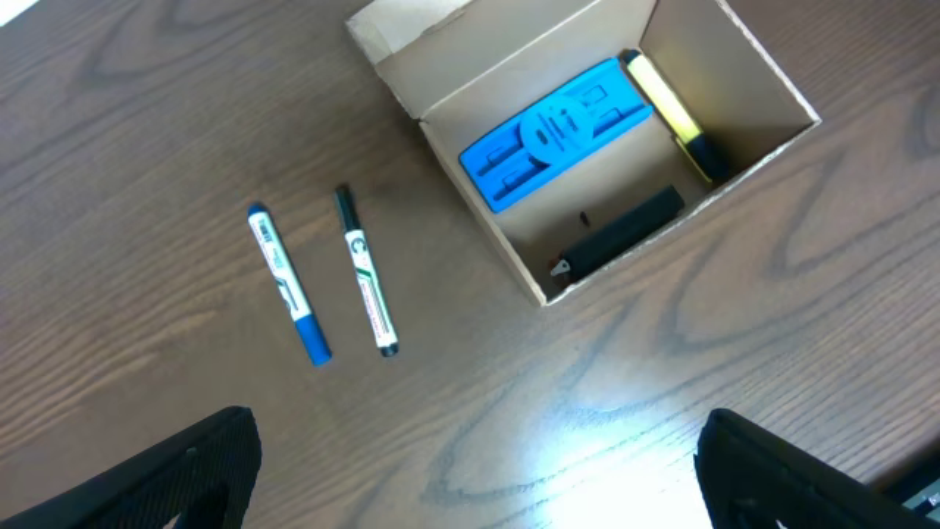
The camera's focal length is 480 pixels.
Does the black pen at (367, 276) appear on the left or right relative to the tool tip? left
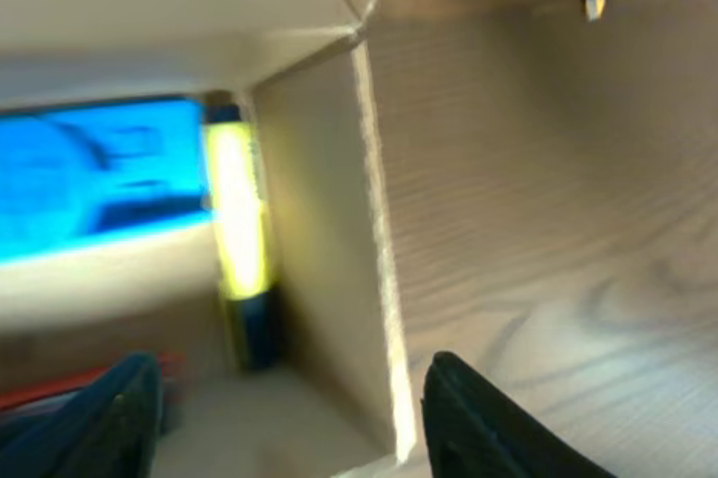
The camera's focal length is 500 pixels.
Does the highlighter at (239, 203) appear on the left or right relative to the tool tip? left
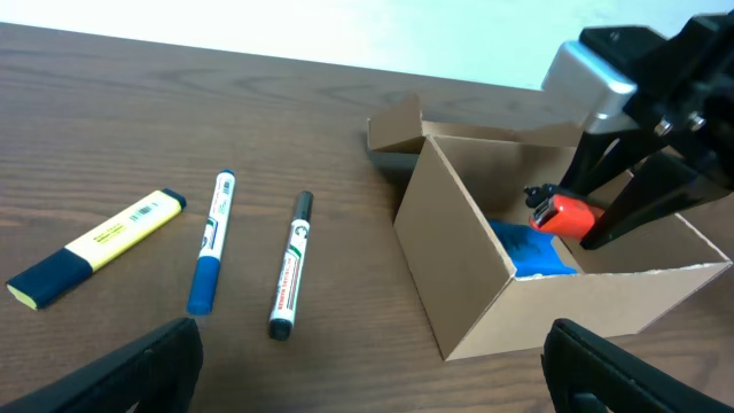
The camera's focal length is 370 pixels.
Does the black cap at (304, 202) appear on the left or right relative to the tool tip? left
